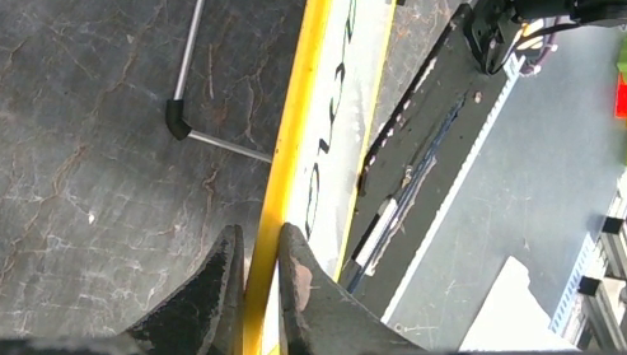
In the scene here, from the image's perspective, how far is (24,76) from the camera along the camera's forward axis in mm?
272

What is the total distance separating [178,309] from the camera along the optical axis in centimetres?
8.9

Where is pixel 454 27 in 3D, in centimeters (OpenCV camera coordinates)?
(13.5, -14.6, 54.3)

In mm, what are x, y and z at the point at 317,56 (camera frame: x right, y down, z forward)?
(1, -32, 144)

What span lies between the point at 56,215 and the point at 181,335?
247 mm

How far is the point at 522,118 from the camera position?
2.184 feet

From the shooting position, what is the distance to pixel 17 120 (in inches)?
10.70

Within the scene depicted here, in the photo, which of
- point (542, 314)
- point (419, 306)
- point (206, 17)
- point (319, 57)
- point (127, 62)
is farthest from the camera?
point (542, 314)

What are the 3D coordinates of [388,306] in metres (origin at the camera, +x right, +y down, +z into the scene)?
(0.068, 0.119, 0.518)

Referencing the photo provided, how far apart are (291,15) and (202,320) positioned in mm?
341

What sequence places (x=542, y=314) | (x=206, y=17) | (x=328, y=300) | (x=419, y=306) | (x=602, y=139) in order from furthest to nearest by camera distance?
(x=602, y=139)
(x=542, y=314)
(x=419, y=306)
(x=206, y=17)
(x=328, y=300)

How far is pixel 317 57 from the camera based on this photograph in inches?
5.66

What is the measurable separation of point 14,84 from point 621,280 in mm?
970

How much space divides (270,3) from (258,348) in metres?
0.291

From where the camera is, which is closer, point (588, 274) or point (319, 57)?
point (319, 57)

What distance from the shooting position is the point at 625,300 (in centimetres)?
98.6

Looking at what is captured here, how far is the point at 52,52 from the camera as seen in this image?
0.919 feet

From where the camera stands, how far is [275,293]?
144mm

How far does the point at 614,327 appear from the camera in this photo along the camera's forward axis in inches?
36.36

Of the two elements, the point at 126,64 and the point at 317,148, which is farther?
the point at 126,64

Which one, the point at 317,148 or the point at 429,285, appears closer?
the point at 317,148

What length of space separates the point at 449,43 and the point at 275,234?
449mm

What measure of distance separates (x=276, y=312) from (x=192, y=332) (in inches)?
2.74
